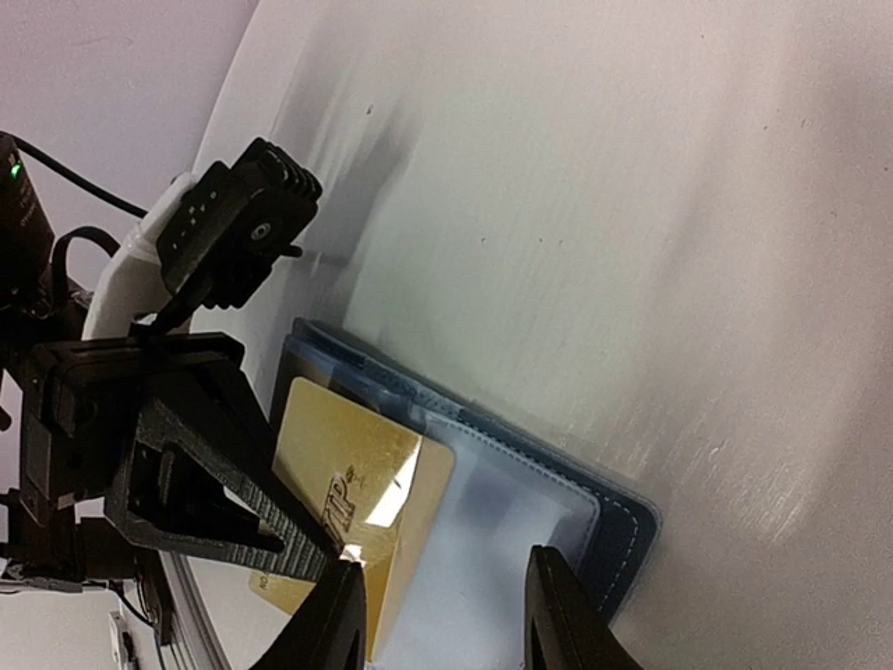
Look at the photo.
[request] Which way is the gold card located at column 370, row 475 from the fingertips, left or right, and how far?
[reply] 1.7 cm to the left.
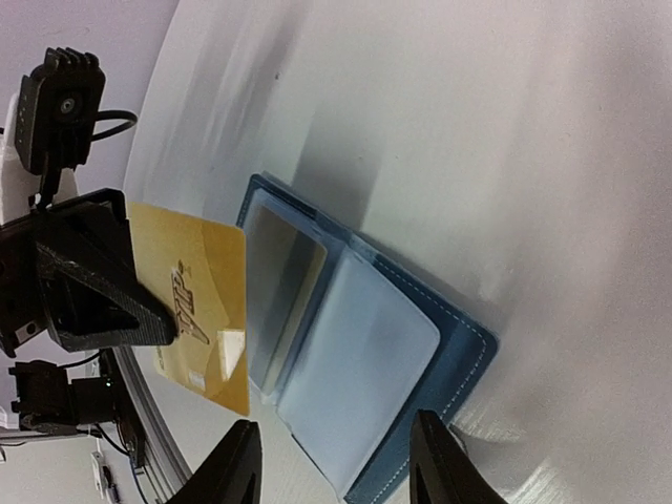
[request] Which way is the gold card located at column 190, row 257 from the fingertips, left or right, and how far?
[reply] 4.8 cm to the left.
